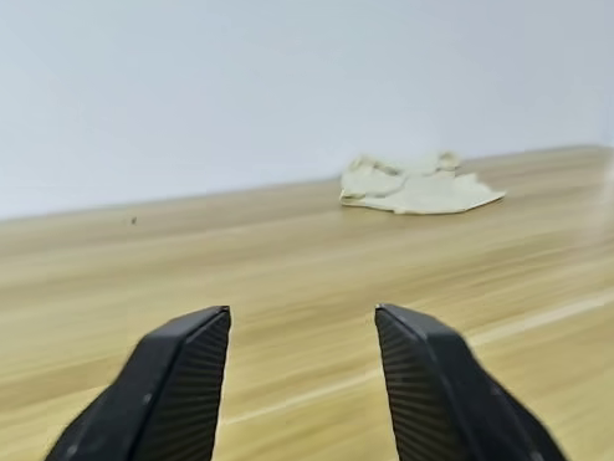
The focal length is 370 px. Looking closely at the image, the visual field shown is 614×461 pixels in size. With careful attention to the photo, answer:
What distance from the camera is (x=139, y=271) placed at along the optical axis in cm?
36.7

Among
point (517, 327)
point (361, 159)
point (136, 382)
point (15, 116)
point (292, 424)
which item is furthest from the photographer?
point (361, 159)

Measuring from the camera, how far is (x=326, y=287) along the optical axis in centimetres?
32.5

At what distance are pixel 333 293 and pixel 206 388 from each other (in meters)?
0.243

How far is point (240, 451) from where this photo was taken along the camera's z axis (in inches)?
6.69

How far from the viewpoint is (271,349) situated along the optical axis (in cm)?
24.6

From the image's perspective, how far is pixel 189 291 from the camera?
329mm

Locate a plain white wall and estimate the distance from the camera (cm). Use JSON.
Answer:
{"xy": [260, 59], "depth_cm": 54.6}

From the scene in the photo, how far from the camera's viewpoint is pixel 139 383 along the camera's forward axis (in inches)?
2.35

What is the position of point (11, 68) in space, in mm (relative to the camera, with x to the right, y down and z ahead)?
(-355, -193, 462)

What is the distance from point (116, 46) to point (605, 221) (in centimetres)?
62.1

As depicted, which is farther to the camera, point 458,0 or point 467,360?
point 458,0

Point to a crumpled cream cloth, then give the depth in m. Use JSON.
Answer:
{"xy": [415, 184], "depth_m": 0.634}

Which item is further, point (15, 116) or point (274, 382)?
point (15, 116)

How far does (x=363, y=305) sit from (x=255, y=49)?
15.98 inches

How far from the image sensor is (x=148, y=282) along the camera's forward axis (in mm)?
346

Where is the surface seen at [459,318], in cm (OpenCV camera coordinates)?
(11.1, 6.5, 27.5)

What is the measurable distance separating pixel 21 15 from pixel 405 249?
0.512 meters

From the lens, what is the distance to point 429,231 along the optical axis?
1.458 ft
